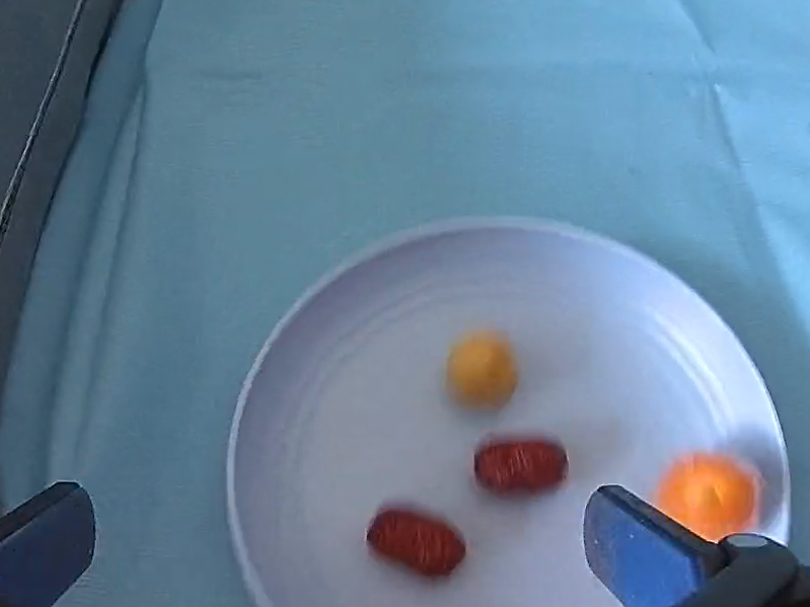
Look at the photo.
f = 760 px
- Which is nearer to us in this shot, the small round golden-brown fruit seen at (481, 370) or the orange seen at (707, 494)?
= orange
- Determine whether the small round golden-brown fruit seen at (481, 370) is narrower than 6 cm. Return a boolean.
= true
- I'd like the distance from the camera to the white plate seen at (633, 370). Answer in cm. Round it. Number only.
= 27
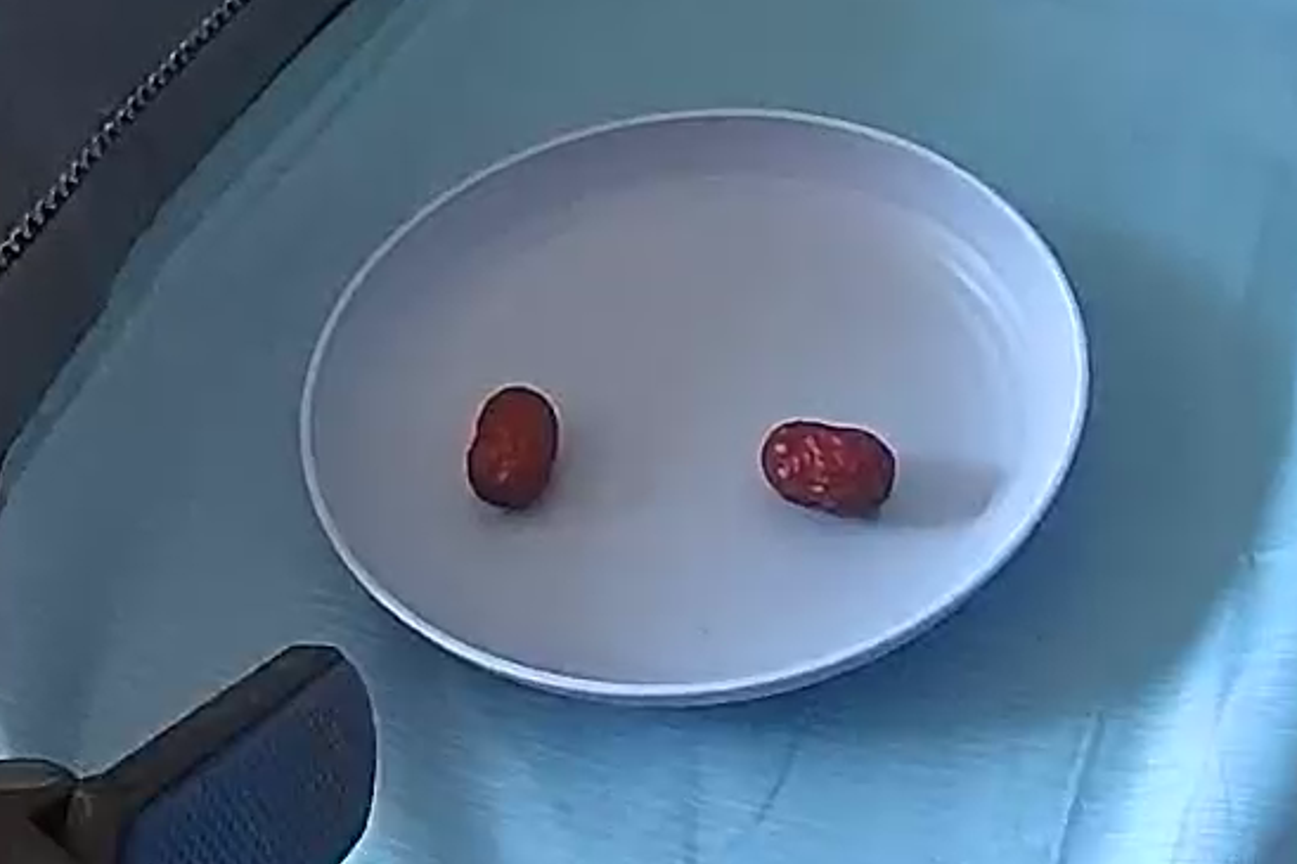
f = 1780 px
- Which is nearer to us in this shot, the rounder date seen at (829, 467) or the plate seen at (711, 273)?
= rounder date
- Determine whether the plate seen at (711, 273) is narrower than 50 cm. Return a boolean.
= true
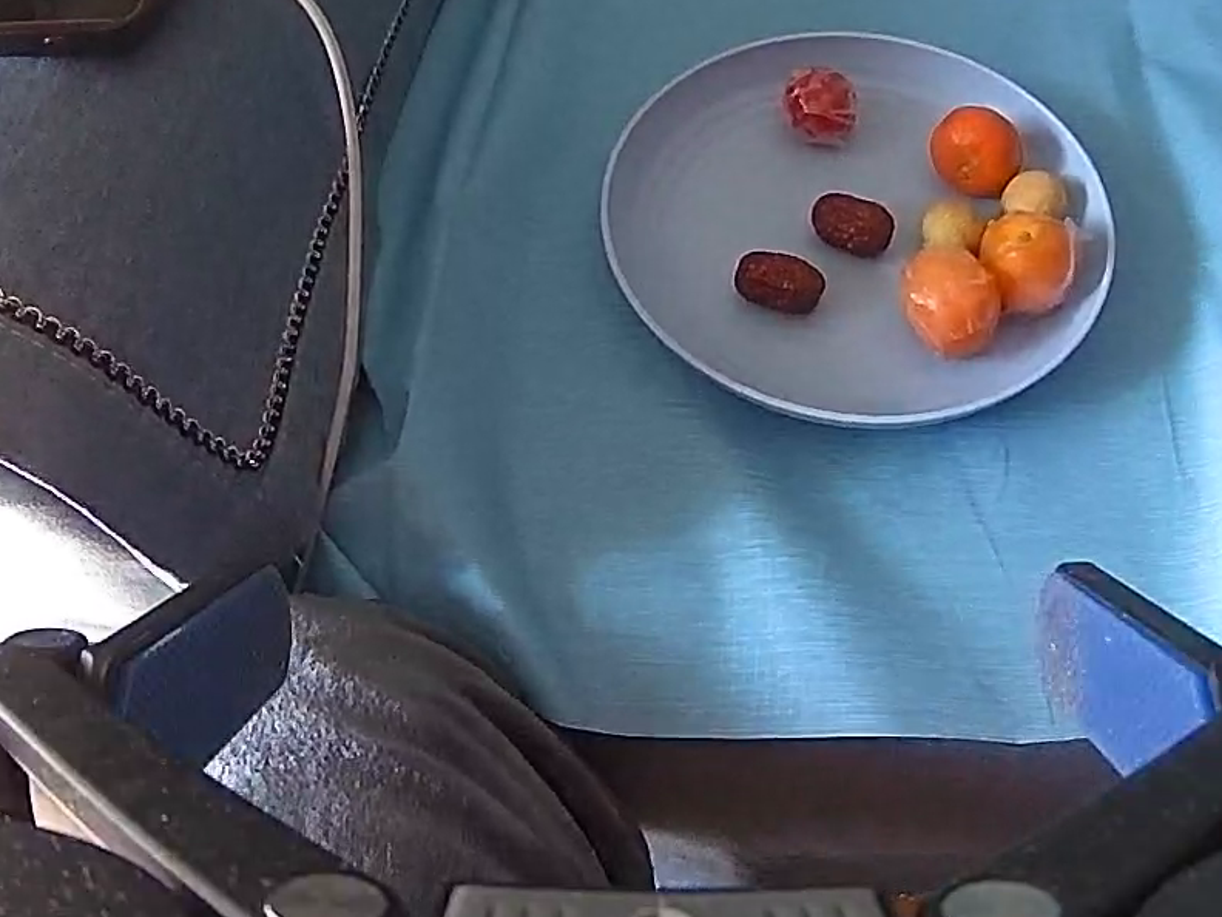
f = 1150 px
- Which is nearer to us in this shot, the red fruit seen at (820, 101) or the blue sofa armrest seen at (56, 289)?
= blue sofa armrest
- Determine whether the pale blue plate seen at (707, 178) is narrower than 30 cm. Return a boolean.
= true
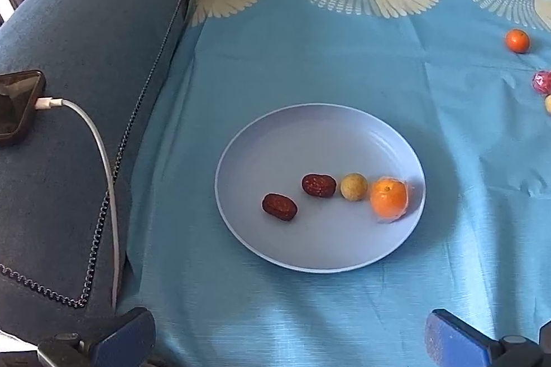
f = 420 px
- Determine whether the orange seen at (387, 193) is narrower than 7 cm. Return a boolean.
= true
